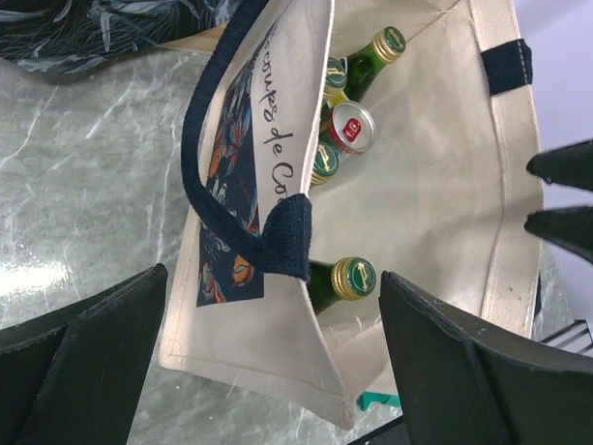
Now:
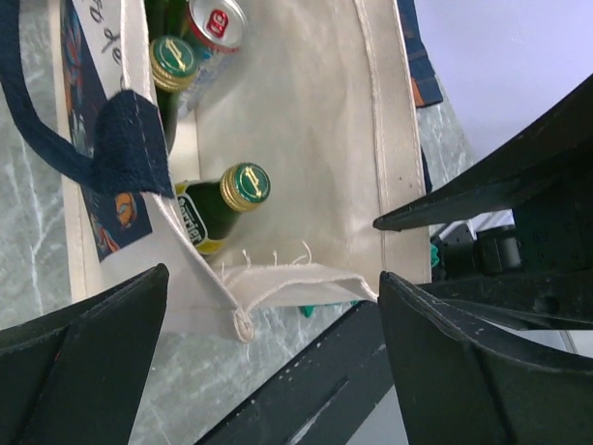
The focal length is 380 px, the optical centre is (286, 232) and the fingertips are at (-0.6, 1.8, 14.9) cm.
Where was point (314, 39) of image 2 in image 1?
[448, 160]
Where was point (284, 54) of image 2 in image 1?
[412, 165]
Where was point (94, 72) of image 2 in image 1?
[251, 155]
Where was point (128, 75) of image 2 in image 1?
[303, 182]
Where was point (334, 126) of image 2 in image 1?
[452, 234]
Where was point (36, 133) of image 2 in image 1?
[200, 197]
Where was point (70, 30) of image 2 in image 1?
[239, 118]
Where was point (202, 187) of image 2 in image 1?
[311, 266]
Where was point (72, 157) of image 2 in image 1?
[235, 228]
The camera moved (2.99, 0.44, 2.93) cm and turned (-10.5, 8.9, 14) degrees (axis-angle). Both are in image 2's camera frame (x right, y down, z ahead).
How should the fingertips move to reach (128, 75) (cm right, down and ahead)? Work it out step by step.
Same point in image 1: (303, 182)
Lens distortion: small
Corrected for the turn = (303, 182) rotated by (10.5, -8.9, -14) degrees = (222, 113)
Shift in x = 222 - 128 = 94 px
Pixels from centre = 222 - 286 = -64 px
Depth = (focal length · move right - pixels from centre · move ahead) / shift = (380 · 2.99 - (-64) · 2.93) / 94 = (1136.2 - (-187.52)) / 94 = 1323.72 / 94 = 14.1 cm
Right of the camera ≈ -6.0 cm
Down from the camera ≈ -5.9 cm
From the fingertips = (right, down, depth) - fingertips = (-6.0, -5.9, 14.1) - (-0.6, 1.8, 14.9) = (-5.4, -7.7, -0.8) cm
Between the fingers? no
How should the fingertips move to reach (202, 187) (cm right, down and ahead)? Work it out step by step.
Same point in image 1: (311, 266)
Lens distortion: small
Corrected for the turn = (311, 266) rotated by (10.5, -8.9, -14) degrees = (251, 197)
Shift in x = 251 - 202 = 49 px
Pixels from centre = 251 - 286 = -35 px
Depth = (focal length · move right - pixels from centre · move ahead) / shift = (380 · 2.99 - (-35) · 2.93) / 49 = (1136.2 - (-102.55)) / 49 = 1238.75 / 49 = 25.3 cm
Right of the camera = (x - centre x) · depth / focal length = (202 - 286) · 25.3 / 380 = -5.6 cm
Down from the camera = (y - centre y) · depth / focal length = (187 - 232) · 25.3 / 380 = -3.0 cm
From the fingertips = (right, down, depth) - fingertips = (-5.6, -3.0, 25.3) - (-0.6, 1.8, 14.9) = (-5.0, -4.8, 10.4) cm
Between the fingers? no
